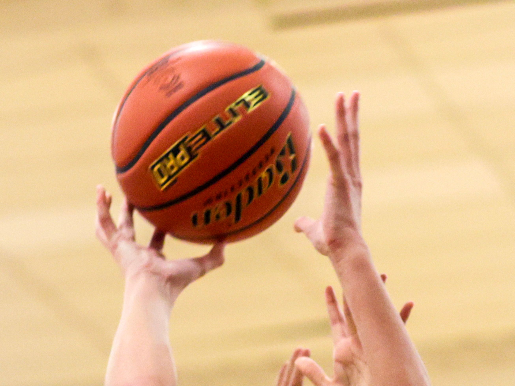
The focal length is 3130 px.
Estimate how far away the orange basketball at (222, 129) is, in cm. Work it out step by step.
Opposite edges: (211, 41), (211, 243)
Real size ≈ 30.3 cm
Apparent size = 243 - 41 = 202 px
Depth = focal length × real size / apparent size = 3130 × 30.3 / 202 = 469.5 cm
